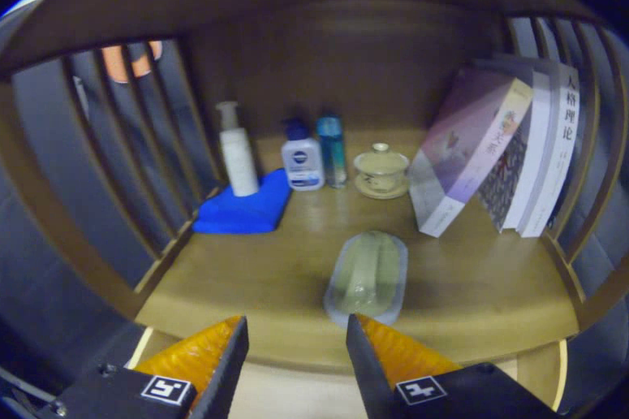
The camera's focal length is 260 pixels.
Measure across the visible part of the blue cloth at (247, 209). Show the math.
Real span ≈ 16.0 cm
Opposite edges: (193, 228), (289, 195)
Span in pixels = √((289 − 193)² + (228 − 195)²) = 102 px
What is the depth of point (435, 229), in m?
0.29
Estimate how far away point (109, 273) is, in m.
0.23
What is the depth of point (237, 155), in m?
0.40
